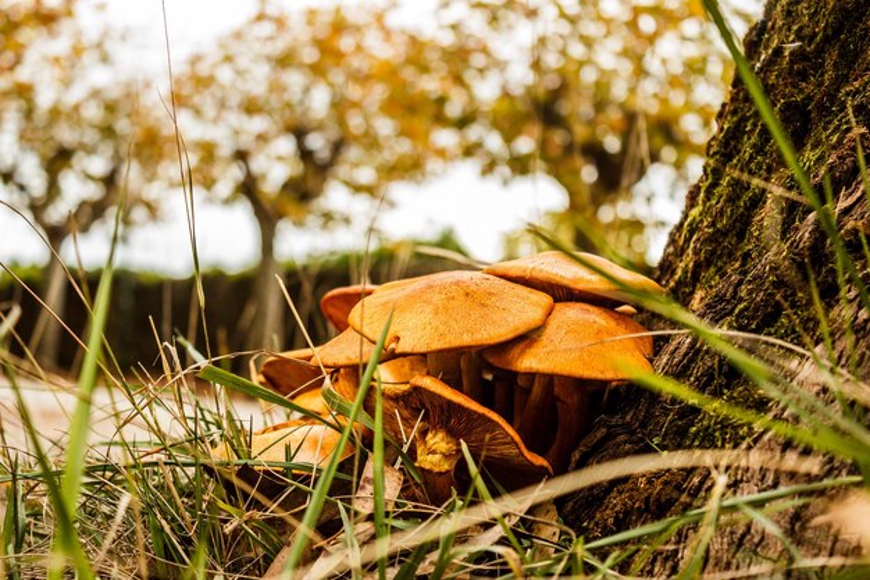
The length of the orange mushroom cap at (450, 312) is what (cm)? Round it. Spell it out.

Eight centimetres

Would a 3 centimetres slot accommodate the mushroom stem at (569, 419) widthwise? Return a boolean.

True

Depth to the small mushroom at (574, 277), please. Use cm. Round it. Spell it out.

Forty-six centimetres

Could you estimate how far the mushroom stem at (569, 419) is from the camera (cm)? Round it. Spell it out.

Forty-seven centimetres

what is distance between the mushroom stem at (569, 419) and the orange mushroom cap at (450, 312)
Use cm. Round it. Spell it out.

Seven centimetres

